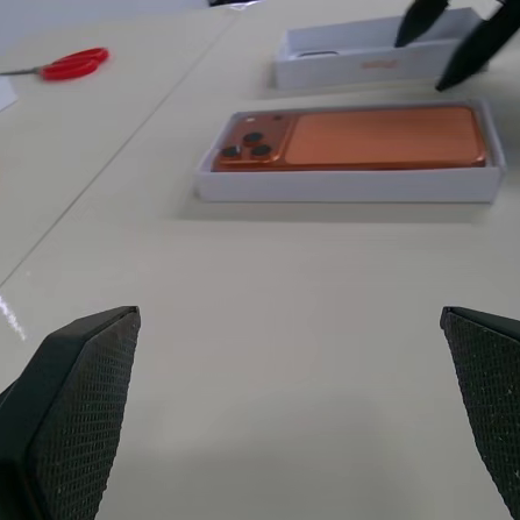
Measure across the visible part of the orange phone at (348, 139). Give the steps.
Physical size ≈ 15.4 cm
Endpoints: (222, 143), (482, 136)
Apparent size = √((482 - 222)² + (143 - 136)²) = 260 px
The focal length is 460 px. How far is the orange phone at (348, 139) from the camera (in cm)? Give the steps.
Distance = focal length · physical size / apparent size = 460 · 15.4 / 260 = 27.2 cm
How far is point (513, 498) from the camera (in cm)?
7.6
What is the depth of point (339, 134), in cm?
28.5
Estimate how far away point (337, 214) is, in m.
0.26
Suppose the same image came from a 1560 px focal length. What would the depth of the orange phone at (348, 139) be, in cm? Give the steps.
Distance = focal length · physical size / apparent size = 1560 · 15.4 / 260 = 92.4 cm
